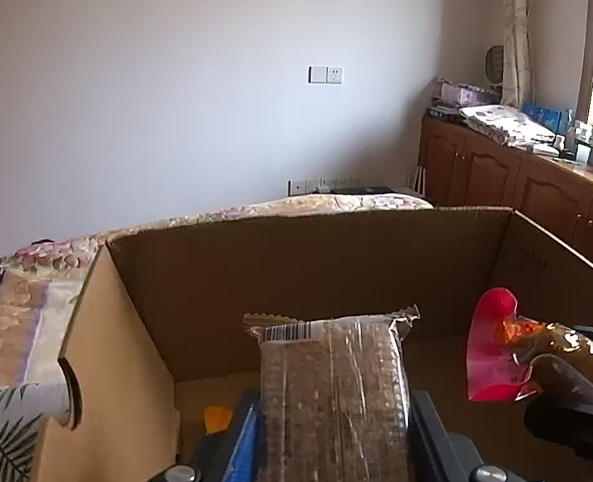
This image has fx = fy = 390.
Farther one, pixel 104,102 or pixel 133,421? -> Pixel 104,102
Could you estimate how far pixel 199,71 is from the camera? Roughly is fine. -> 1653 mm
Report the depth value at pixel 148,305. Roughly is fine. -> 243 mm
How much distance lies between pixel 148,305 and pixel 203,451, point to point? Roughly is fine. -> 175 mm
